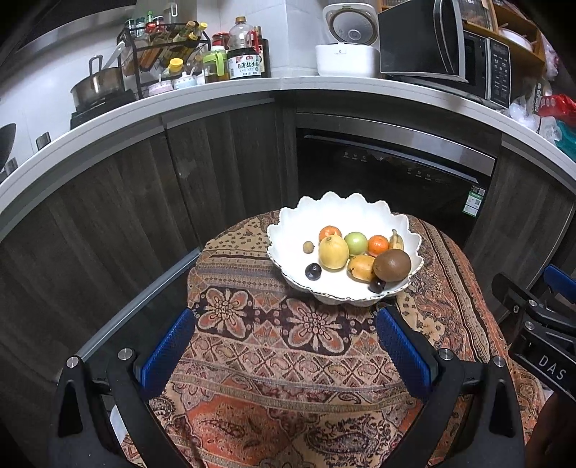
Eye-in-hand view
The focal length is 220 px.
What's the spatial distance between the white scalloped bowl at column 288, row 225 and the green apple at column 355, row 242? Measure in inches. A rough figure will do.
5 inches.
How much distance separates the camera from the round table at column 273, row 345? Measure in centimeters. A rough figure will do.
30 centimeters.
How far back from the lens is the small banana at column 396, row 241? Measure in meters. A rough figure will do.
0.38 meters.
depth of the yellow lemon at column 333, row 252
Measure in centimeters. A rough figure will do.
37 centimeters.
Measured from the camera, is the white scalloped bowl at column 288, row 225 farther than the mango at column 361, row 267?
Yes.
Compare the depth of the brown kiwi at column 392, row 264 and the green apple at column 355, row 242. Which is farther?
The green apple.
